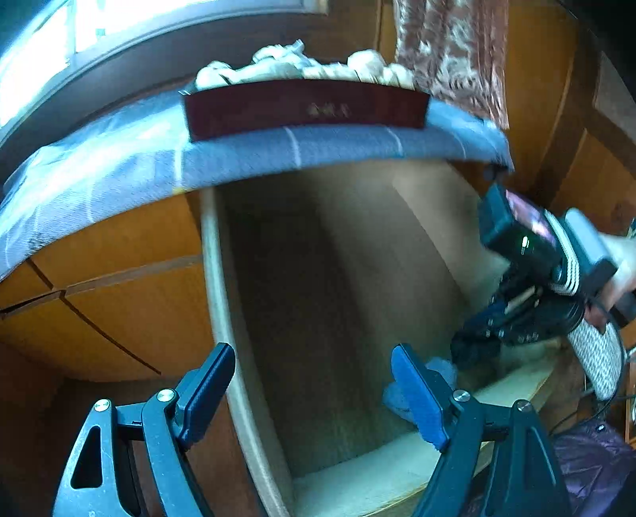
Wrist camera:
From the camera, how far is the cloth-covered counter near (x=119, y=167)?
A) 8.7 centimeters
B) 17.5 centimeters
B
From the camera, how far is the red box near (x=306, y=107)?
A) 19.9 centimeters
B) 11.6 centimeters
A
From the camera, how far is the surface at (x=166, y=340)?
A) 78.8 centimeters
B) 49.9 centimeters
B
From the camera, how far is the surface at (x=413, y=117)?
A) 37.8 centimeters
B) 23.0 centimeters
B
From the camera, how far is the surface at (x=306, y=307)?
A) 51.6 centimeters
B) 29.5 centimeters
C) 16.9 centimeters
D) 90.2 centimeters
B
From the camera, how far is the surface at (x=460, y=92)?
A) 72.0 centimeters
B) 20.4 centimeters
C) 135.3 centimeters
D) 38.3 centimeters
D
